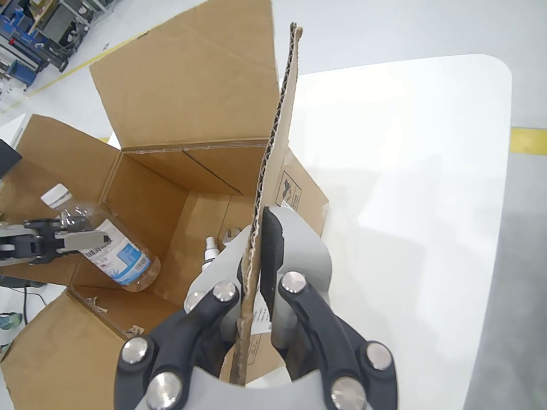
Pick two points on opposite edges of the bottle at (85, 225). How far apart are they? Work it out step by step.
Real size: about 18.2 cm
Edges: (48, 191), (150, 283)
Size in the image = sqrt((150 - 48)^2 + (283 - 191)^2) = 137 px
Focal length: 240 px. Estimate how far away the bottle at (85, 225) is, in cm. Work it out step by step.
Depth = focal length * real size / size in the image = 240 * 18.2 / 137 = 31.9 cm
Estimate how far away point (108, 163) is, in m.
0.378
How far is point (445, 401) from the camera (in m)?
0.231
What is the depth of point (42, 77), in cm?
430.0
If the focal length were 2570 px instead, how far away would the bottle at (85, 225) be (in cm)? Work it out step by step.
Depth = focal length * real size / size in the image = 2570 * 18.2 / 137 = 341.4 cm
